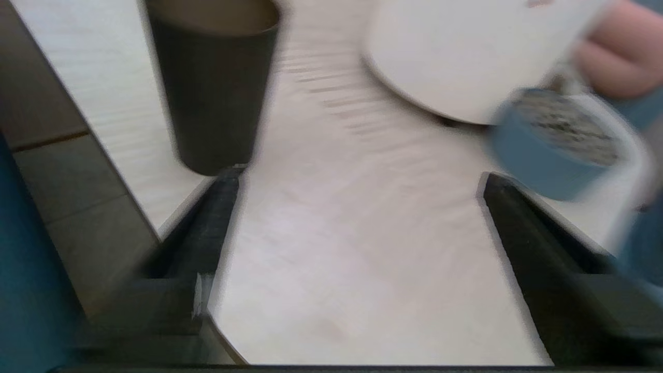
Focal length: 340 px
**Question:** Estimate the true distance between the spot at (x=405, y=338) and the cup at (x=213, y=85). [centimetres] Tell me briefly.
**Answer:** Best guess: 20.0cm.

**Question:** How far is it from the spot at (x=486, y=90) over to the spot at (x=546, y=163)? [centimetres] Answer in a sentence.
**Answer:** That's roughly 9.4cm.

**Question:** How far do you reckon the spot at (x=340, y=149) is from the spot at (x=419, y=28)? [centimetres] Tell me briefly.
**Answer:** 15.0cm or so.

